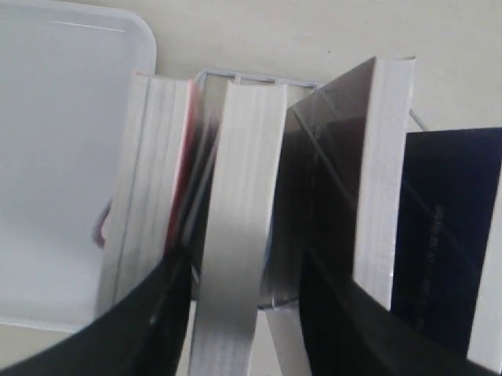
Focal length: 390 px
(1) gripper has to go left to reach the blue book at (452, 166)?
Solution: No
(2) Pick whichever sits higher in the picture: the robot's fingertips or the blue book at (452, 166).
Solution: The blue book at (452, 166)
